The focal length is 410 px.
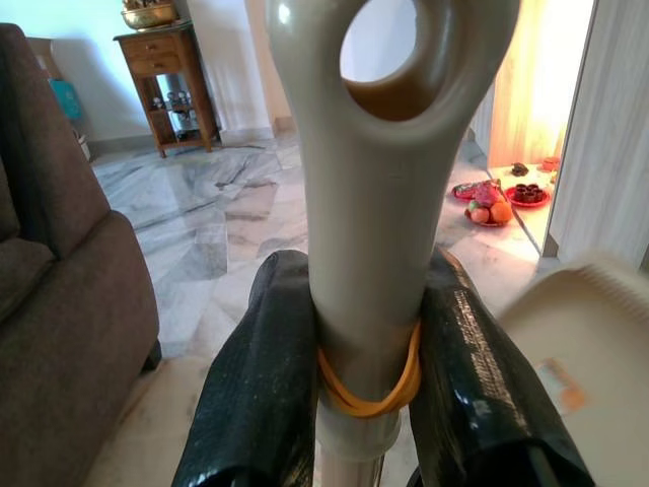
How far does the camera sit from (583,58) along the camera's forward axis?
3.188 ft

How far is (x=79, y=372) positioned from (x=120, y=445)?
0.785 ft

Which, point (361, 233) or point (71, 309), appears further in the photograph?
point (71, 309)

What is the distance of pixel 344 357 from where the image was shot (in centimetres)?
7.4

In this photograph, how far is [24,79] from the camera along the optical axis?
78.8cm

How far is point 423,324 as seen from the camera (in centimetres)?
7.0

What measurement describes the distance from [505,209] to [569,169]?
1.076 ft

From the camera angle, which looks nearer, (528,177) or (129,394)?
(129,394)

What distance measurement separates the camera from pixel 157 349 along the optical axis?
1.110 meters

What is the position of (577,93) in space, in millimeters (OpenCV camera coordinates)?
(610, -366, 1008)

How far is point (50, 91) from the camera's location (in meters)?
0.827

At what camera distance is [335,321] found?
2.78 inches

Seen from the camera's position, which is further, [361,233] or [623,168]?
[623,168]

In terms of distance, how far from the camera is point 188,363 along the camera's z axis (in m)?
1.095

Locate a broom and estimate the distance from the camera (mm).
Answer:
(377, 202), 59 mm

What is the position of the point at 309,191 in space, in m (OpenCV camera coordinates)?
(-0.003, -0.008, 0.063)

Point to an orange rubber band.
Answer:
[366,408]

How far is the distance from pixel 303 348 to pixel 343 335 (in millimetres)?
12

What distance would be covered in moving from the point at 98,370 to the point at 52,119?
51.1cm
